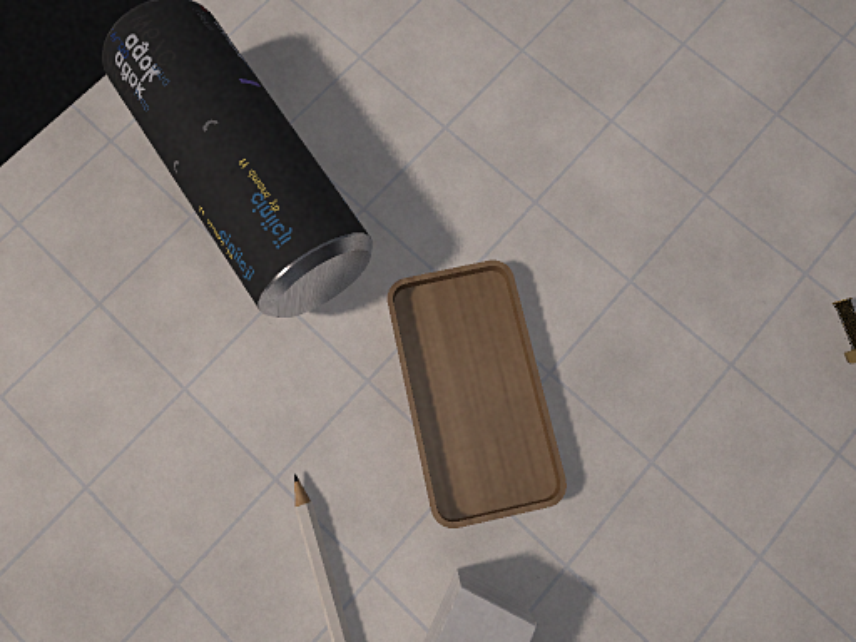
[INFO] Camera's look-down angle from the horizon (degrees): 78
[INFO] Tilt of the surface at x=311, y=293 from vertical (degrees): 0
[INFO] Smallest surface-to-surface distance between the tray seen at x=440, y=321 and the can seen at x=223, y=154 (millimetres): 13
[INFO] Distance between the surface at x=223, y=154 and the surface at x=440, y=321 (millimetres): 110
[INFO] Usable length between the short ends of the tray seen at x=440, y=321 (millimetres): 100
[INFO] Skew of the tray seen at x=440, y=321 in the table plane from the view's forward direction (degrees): 12
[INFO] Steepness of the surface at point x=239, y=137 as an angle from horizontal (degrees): 11
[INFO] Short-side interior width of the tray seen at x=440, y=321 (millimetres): 51
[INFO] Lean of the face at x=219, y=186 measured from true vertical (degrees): 64
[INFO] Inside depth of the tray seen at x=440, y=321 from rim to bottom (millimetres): 8
